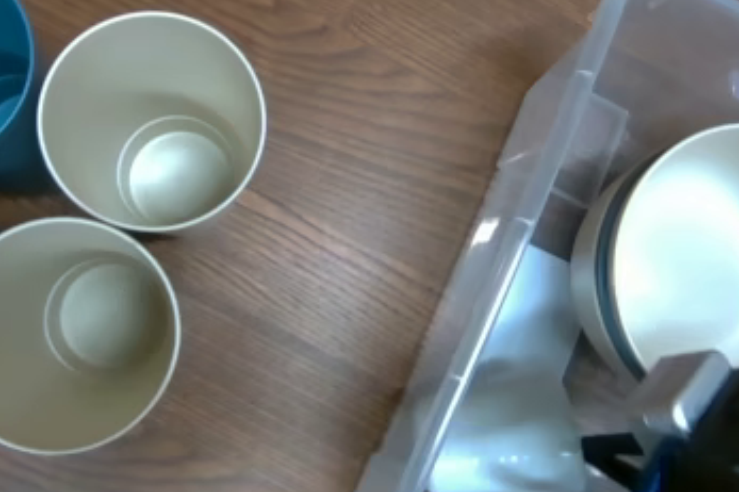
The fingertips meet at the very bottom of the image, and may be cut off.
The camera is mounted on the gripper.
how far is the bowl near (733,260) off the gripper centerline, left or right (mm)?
Maybe 270 mm to the right.

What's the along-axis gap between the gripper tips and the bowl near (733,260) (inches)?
The bowl near (733,260) is 12.8 in ahead.

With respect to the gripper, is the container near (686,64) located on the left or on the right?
From what I can see, right.

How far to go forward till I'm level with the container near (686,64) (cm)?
33.5 cm more.

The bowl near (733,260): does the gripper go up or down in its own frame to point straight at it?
Go down.

